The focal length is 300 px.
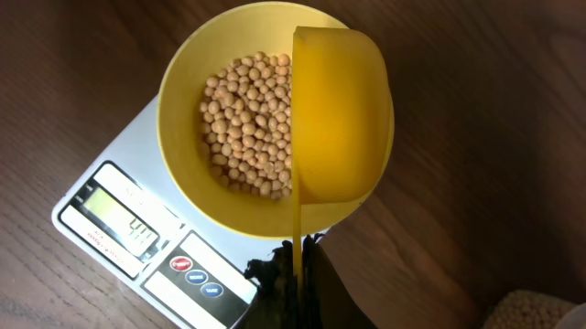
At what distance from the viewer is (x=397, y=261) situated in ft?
0.810

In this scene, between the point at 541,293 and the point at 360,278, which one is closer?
the point at 360,278

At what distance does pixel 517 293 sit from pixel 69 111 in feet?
1.278

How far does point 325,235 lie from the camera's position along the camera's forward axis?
0.238m

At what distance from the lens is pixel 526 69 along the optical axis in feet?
0.853

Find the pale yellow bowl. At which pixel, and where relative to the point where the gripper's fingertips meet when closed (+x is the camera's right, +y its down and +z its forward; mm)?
[211, 156], offset (-47, -39, 82)

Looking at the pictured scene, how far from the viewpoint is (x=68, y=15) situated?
0.212 metres

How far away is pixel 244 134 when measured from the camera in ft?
0.586

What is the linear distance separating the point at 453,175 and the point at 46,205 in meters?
0.318

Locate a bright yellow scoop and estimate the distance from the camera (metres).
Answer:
(334, 115), 0.082 metres

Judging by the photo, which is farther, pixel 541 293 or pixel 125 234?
pixel 541 293

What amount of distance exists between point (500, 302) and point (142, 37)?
14.41 inches

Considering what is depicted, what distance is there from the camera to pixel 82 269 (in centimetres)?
21.6

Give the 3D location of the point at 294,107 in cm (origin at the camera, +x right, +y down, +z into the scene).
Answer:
(0.1, -1.6, 8.3)

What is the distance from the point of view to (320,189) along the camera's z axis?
90 mm

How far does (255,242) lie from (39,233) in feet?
0.513

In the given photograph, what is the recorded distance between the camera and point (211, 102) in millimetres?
172

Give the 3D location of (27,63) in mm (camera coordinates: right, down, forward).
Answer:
(-186, -71, 209)

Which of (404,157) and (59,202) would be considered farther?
(404,157)
